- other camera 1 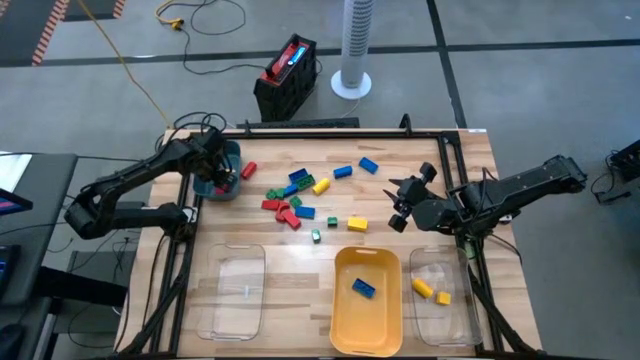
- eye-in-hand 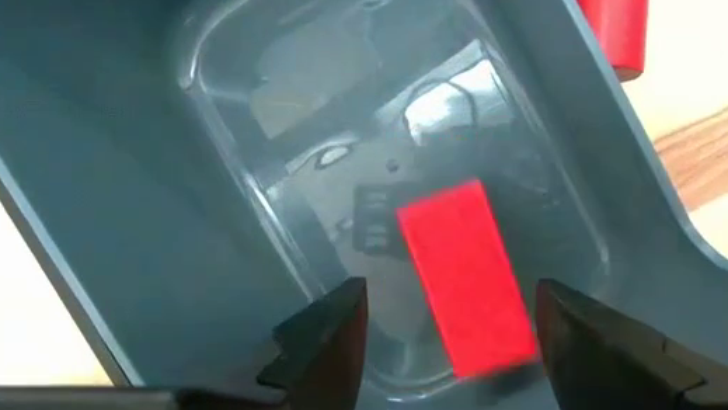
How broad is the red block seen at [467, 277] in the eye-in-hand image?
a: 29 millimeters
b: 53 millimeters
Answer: a: 29 millimeters
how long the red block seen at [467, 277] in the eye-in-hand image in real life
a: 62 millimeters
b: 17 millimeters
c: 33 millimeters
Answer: a: 62 millimeters
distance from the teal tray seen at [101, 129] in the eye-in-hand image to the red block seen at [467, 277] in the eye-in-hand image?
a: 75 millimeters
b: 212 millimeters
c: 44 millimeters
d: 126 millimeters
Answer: d: 126 millimeters
